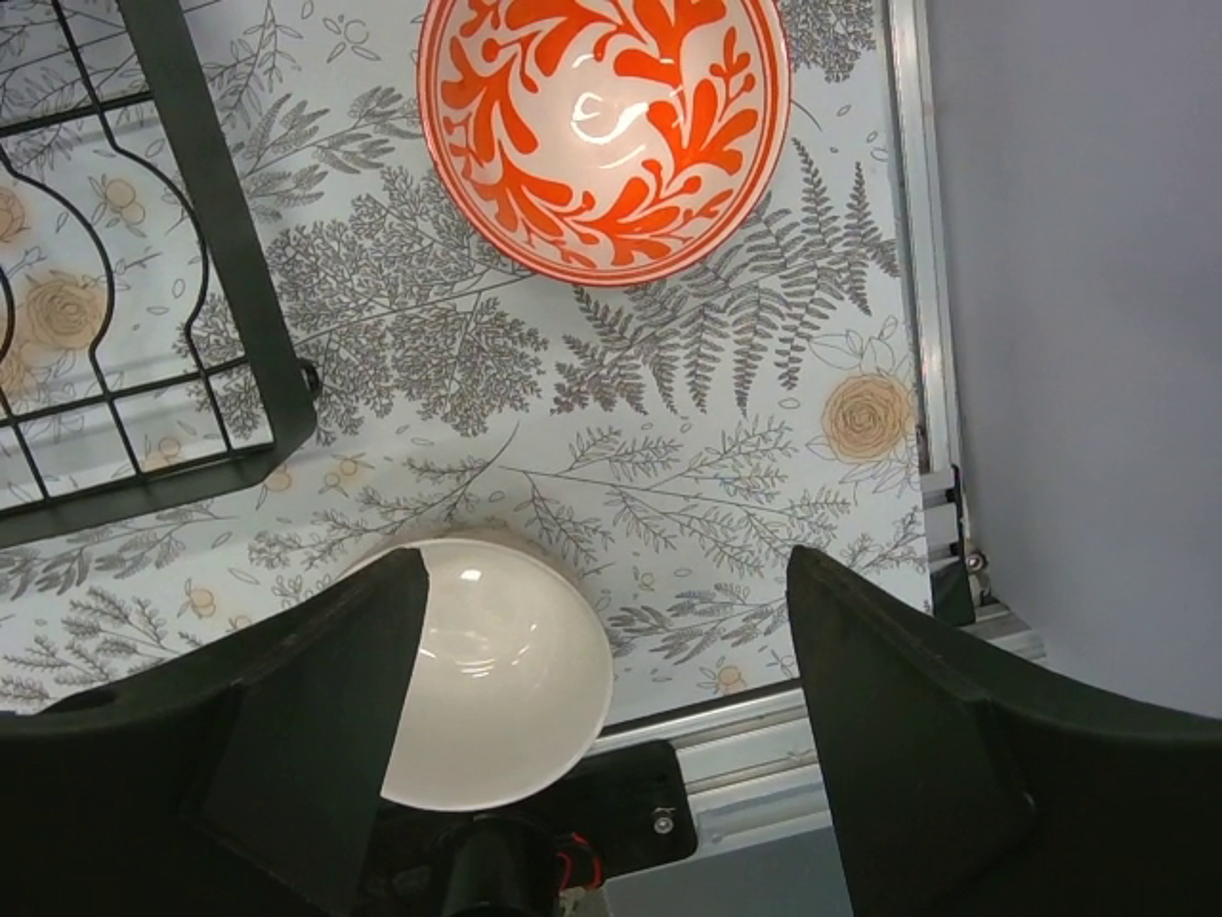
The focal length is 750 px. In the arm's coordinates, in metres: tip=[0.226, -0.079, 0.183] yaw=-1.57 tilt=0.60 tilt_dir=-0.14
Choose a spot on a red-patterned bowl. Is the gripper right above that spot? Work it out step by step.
Red-patterned bowl: pixel (604, 134)
Where the gripper would land: (569, 399)
Gap right in the image: about 0.014 m
Gap up in the image: about 0.101 m
Image right, in the arm's axes = (cos(yaw), sin(yaw)) = (cos(-1.57), sin(-1.57)) = (0.001, -1.000)
Image up, in the arm's axes = (-sin(yaw), cos(yaw)) = (1.000, 0.001)
Move = gap right * image right + gap up * image up = 0.014 * (0.001, -1.000) + 0.101 * (1.000, 0.001) = (0.101, -0.014) m
Goal = tip + move = (0.226, -0.079) + (0.101, -0.014) = (0.327, -0.093) m
Distance to move = sqrt(0.101^2 + (-0.014)^2) = 0.102 m
Lined up (within 0.02 m)? 0.102 >= 0.02, so no
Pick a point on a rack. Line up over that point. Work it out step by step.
Rack: pixel (62, 428)
Where the gripper would land: (569, 399)
Gap right in the image: about -0.204 m
Gap up in the image: about -0.008 m
Image right, in the arm's axes = (cos(yaw), sin(yaw)) = (cos(-1.57), sin(-1.57)) = (0.001, -1.000)
Image up, in the arm's axes = (-sin(yaw), cos(yaw)) = (1.000, 0.001)
Move = gap right * image right + gap up * image up = -0.204 * (0.001, -1.000) + (-0.008) * (1.000, 0.001) = (-0.008, 0.204) m
Goal = tip + move = (0.226, -0.079) + (-0.008, 0.204) = (0.218, 0.125) m
Distance to move = sqrt((-0.008)^2 + 0.204^2) = 0.204 m
Lined up before the move (within 0.02 m)? 0.204 >= 0.02, so no
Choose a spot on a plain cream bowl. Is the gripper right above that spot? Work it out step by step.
Plain cream bowl: pixel (506, 705)
Where the gripper would land: (569, 399)
Gap right in the image: about -0.029 m
Gap up in the image: about -0.130 m
Image right, in the arm's axes = (cos(yaw), sin(yaw)) = (cos(-1.57), sin(-1.57)) = (0.001, -1.000)
Image up, in the arm's axes = (-sin(yaw), cos(yaw)) = (1.000, 0.001)
Move = gap right * image right + gap up * image up = -0.029 * (0.001, -1.000) + (-0.130) * (1.000, 0.001) = (-0.130, 0.029) m
Goal = tip + move = (0.226, -0.079) + (-0.130, 0.029) = (0.096, -0.050) m
Distance to move = sqrt((-0.130)^2 + 0.029^2) = 0.133 m
Lined up (within 0.02 m)? 0.133 >= 0.02, so no
